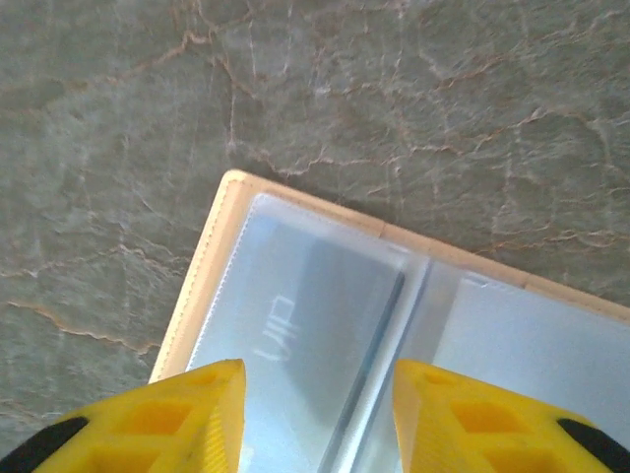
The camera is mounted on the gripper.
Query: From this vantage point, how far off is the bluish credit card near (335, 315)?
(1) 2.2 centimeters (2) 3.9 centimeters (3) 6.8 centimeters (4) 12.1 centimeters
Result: 4
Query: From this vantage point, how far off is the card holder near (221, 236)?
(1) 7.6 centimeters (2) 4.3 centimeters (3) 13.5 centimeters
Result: 3
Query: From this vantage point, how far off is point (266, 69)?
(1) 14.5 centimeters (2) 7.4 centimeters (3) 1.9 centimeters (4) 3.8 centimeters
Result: 1
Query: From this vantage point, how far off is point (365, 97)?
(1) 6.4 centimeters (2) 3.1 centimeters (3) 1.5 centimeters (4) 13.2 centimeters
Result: 4
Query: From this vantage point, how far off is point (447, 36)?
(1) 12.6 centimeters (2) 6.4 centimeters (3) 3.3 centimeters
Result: 1
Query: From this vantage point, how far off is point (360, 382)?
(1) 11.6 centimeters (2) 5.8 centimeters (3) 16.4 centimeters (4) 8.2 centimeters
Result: 1
